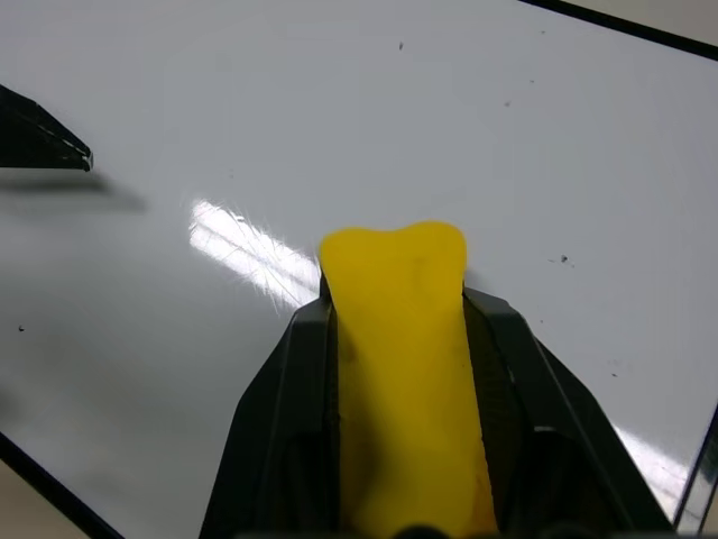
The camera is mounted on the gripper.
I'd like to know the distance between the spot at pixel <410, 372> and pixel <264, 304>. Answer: The distance is about 4.7 centimeters.
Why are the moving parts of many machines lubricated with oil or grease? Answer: Lubrication reduces friction and wear between the moving parts.
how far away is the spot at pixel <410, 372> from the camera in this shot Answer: 8.8 centimeters, roughly.
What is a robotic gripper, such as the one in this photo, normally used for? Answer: Grasping and holding objects
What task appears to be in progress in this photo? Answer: A yellow object seems to be held over a glossy white surface.
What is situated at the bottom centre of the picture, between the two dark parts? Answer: A long yellow object with a notched end
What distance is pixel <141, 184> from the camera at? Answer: Around 13.3 centimeters.
